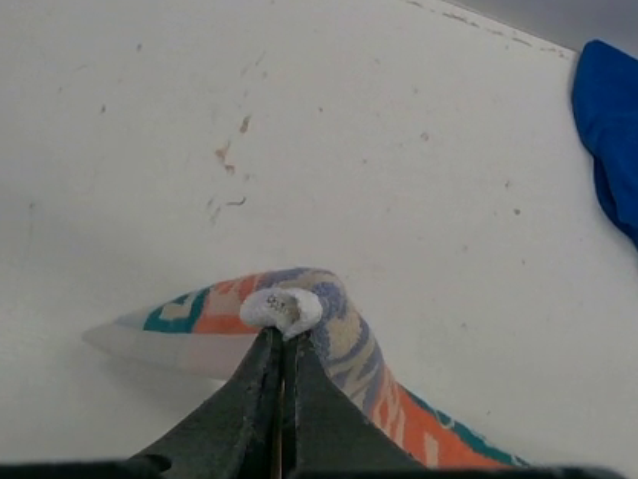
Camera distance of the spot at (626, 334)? about 536 mm
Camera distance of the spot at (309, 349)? about 126 mm
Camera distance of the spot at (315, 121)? about 500 mm
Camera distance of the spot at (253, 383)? about 104 mm
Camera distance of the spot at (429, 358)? about 465 mm
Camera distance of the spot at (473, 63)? about 577 mm
